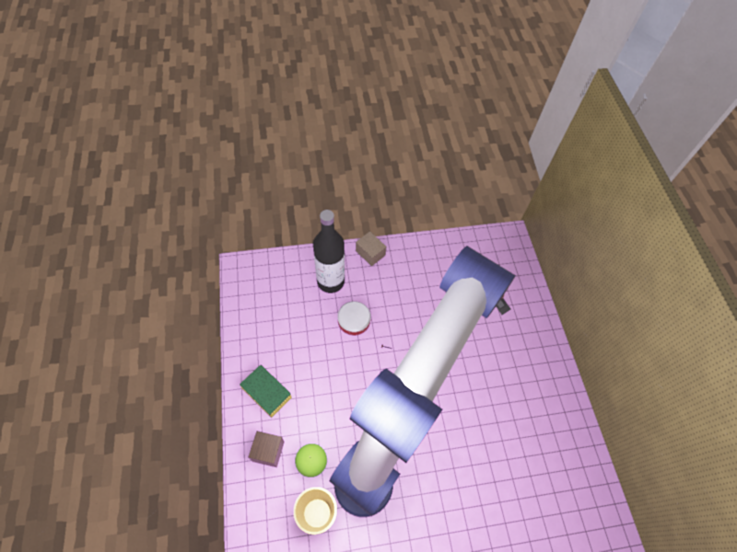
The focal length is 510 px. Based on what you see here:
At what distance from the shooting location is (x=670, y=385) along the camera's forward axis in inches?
37.29

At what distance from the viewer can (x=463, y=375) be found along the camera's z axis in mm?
1265

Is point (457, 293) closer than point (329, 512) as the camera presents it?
Yes

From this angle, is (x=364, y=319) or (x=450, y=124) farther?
(x=450, y=124)

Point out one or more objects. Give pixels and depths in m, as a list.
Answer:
- cup [315,511]: 1.101 m
- can [354,318]: 1.291 m
- sponge [265,391]: 1.192 m
- box [370,248]: 1.378 m

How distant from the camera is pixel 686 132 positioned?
188.6cm

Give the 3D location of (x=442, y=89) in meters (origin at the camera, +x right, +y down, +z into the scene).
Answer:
(0.395, -0.993, 2.718)

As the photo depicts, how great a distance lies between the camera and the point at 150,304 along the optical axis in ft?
6.72

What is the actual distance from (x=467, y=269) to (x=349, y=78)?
209.6 centimetres

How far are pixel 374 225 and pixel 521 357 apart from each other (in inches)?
44.46

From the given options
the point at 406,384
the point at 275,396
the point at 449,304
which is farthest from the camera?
the point at 275,396

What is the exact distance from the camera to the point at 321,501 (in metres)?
1.11

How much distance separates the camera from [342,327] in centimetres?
128.9

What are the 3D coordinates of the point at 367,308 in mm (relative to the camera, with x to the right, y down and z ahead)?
(-4, 84, 1306)

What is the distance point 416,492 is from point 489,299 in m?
0.50

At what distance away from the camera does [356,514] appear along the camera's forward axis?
42.31 inches

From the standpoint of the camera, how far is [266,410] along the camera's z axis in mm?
1170

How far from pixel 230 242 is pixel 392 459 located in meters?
1.57
